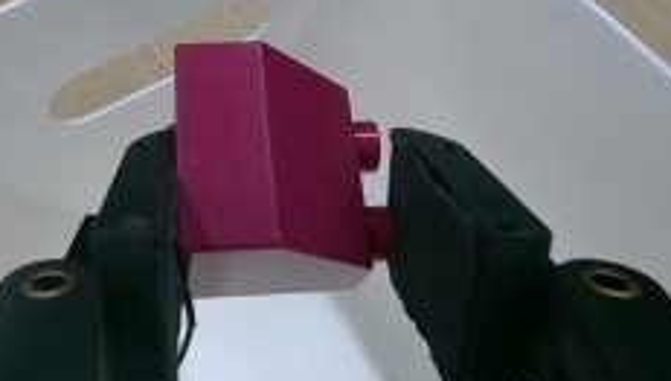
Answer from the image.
[request] How far is the spot at pixel column 196, row 149 from where the picture was taken?
Options: 8.8 cm | 4.3 cm | 2.1 cm | 1.0 cm
[reply] 8.8 cm
[request] The spot at pixel column 329, row 202 nearer to the lens than the spot at pixel column 628, row 205?
Options: Yes | No
[reply] Yes
[request] Estimate depth: the spot at pixel column 596, row 289.
Options: 7.4 cm | 15.4 cm | 3.6 cm | 1.7 cm
[reply] 7.4 cm
[request] What distance separates the spot at pixel column 492, row 330 from the camera?
Options: 8.1 cm | 14.1 cm
[reply] 8.1 cm
